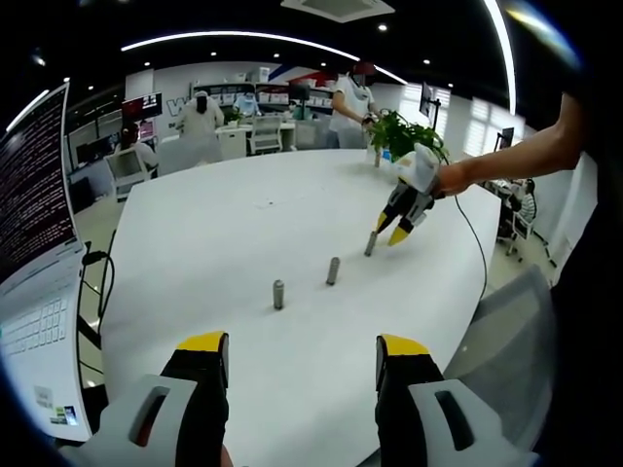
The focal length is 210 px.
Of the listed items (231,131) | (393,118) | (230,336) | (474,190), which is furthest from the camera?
(231,131)

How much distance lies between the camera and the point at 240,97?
345.4cm

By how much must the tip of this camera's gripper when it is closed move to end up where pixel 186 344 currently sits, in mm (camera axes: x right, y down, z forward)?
(-63, -8, -35)

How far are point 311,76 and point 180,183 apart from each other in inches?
249.52

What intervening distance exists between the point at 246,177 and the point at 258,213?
0.317 metres

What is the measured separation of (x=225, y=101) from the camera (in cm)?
408.4

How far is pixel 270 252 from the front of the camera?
41.9cm

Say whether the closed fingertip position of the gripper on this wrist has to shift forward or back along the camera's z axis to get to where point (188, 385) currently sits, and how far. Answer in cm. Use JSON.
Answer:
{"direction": "back", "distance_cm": 6.3}

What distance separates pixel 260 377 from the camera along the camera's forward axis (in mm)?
218

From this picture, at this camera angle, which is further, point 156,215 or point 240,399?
point 156,215

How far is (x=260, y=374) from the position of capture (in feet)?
0.729

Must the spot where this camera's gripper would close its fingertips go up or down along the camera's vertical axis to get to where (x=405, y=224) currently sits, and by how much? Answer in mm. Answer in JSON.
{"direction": "up", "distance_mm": 94}

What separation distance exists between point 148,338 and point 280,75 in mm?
6564

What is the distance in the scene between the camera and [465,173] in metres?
0.283

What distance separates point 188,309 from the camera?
286mm

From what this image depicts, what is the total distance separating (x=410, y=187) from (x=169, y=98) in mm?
6062

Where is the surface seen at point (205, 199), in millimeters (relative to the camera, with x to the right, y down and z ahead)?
(-327, -140, 604)

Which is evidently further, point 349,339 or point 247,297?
point 247,297

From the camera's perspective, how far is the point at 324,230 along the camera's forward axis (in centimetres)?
50.1

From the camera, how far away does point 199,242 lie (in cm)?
42.8

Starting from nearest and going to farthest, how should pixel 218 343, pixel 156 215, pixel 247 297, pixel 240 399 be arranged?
pixel 218 343 < pixel 240 399 < pixel 247 297 < pixel 156 215

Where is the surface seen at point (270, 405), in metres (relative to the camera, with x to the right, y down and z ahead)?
(-0.044, 0.196, 0.189)

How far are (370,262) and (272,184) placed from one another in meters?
0.479

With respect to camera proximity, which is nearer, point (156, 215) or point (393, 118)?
point (156, 215)

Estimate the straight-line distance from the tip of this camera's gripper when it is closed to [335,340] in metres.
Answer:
0.181

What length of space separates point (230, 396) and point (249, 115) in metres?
4.424

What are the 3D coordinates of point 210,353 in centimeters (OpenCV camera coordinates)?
(-4.4, 5.1, 7.8)
